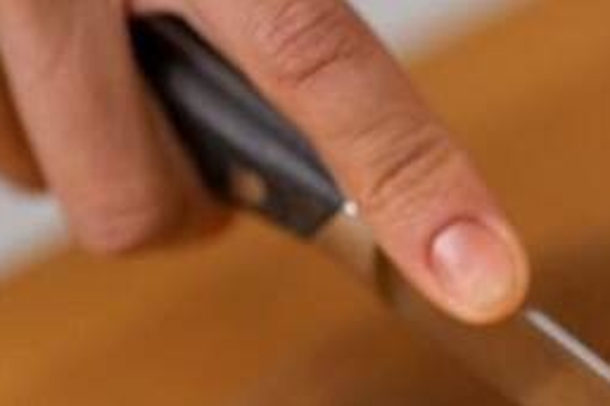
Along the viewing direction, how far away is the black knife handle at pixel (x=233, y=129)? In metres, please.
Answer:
0.590m.
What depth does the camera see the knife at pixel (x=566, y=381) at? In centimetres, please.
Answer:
It's 57.9cm away.
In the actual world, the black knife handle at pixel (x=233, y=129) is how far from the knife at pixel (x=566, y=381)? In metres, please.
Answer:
Best guess: 0.068m.
